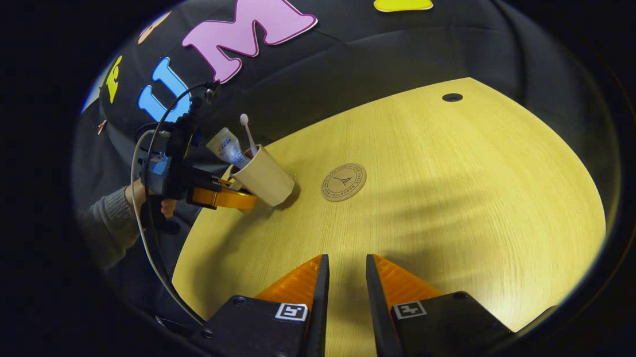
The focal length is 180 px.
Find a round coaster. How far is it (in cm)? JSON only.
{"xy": [343, 183], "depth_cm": 33.4}
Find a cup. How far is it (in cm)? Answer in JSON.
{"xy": [264, 177], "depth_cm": 27.7}
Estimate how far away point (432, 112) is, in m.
0.361
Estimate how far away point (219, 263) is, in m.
0.331
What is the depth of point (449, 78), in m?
0.427
